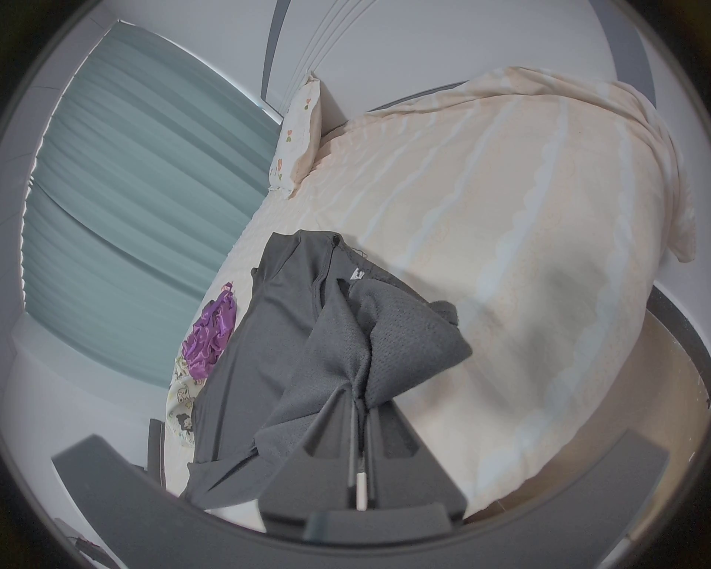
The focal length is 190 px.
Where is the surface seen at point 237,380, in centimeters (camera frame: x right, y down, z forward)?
(-19.8, 16.2, 27.4)

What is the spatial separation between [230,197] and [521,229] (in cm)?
178.1

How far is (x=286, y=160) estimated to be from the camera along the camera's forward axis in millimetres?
573

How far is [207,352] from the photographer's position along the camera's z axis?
39.8cm

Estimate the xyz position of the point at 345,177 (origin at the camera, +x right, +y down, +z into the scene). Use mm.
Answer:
(-20, -227, 374)

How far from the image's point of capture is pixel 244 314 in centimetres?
36.8

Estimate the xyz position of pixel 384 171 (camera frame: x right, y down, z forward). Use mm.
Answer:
(48, -182, 280)

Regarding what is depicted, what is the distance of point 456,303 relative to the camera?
0.127m

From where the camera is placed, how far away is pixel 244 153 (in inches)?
47.38

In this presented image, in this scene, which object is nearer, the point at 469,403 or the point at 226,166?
the point at 469,403

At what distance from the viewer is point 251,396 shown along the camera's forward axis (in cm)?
23.1

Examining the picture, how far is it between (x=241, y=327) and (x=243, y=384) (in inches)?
5.31

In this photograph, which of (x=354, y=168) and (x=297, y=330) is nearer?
(x=297, y=330)

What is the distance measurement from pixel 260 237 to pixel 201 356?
43.3cm

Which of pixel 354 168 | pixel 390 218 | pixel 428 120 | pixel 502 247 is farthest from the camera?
pixel 354 168

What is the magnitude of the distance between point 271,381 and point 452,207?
282 millimetres

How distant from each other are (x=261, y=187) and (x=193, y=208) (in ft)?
1.939

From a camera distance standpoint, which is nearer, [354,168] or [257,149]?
[354,168]

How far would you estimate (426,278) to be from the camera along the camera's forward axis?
152 millimetres

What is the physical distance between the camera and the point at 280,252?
14.31 inches

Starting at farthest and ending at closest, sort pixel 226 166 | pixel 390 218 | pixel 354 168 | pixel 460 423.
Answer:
pixel 226 166 → pixel 354 168 → pixel 390 218 → pixel 460 423

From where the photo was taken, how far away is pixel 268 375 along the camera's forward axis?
0.222 m

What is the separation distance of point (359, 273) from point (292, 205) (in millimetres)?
455
